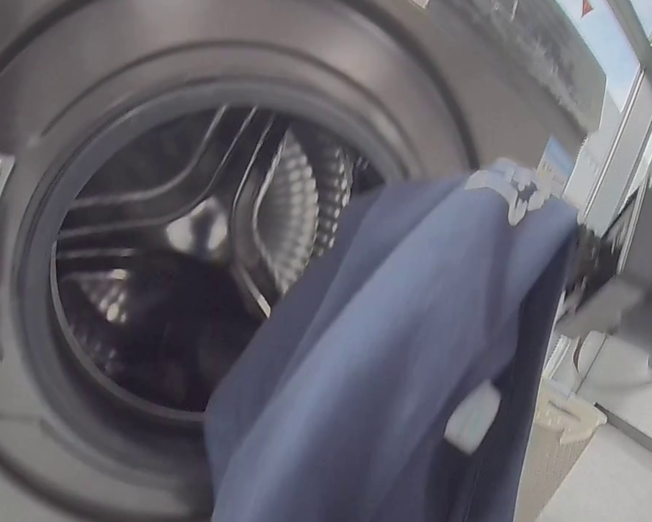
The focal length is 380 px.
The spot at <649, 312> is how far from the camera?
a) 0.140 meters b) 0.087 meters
a
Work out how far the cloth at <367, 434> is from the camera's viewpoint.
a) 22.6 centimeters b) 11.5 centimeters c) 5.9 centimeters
b
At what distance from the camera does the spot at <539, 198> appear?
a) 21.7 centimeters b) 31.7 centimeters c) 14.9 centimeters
c
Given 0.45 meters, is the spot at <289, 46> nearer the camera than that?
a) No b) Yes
b
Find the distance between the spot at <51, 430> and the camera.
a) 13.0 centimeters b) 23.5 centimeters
b
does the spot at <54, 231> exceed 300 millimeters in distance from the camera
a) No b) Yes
a
